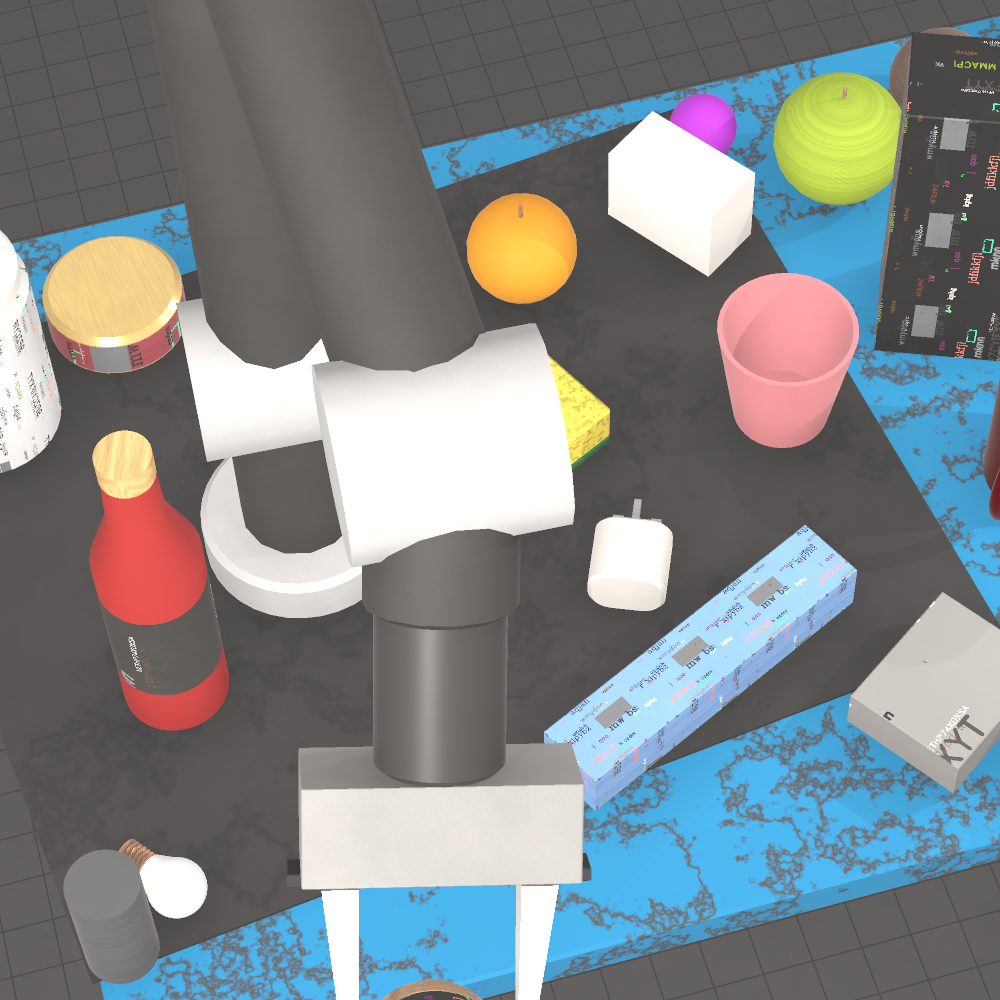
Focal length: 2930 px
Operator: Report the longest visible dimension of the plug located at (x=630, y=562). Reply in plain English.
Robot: It's about 0.06 meters long.
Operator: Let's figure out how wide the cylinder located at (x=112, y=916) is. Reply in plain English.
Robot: Roughly 0.04 meters.
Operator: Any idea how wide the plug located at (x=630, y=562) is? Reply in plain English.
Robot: Approximately 0.04 meters.
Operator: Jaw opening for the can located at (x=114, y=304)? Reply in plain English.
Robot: About 0.08 meters.
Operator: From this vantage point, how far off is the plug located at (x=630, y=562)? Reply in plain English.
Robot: Around 1.66 meters.
